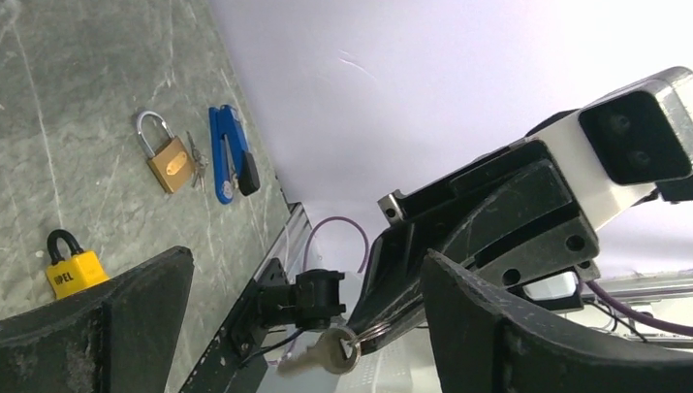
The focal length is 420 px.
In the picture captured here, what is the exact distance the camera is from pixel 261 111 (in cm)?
83.0

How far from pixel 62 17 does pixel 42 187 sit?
18.8 centimetres

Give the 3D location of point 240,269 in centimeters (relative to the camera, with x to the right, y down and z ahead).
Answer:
(-16.6, 11.4, 64.5)

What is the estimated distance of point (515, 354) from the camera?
7.8cm

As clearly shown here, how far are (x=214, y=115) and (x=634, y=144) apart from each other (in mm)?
572

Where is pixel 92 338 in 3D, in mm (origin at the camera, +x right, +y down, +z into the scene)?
(-52, 29, 82)

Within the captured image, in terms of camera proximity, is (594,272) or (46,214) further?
(46,214)

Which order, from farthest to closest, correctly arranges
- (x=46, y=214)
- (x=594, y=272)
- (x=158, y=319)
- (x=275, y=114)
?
1. (x=275, y=114)
2. (x=46, y=214)
3. (x=594, y=272)
4. (x=158, y=319)

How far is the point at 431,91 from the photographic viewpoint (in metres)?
0.756

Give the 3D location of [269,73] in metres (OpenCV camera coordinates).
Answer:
(-0.146, -0.234, 0.793)

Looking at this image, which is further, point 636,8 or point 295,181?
point 295,181

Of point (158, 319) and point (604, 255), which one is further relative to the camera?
point (604, 255)

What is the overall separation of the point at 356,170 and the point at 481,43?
31.8cm

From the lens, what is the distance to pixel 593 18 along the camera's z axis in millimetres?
669

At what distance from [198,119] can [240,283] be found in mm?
257

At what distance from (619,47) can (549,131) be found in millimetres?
602

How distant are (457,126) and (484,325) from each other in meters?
0.722

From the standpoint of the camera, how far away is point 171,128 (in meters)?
0.553

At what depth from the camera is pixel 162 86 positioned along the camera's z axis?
55.2cm

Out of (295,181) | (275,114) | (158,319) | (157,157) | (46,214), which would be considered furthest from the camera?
(295,181)

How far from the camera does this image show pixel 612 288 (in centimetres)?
83.6

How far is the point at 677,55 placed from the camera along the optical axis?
0.672 metres

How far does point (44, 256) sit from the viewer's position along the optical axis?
0.353 meters
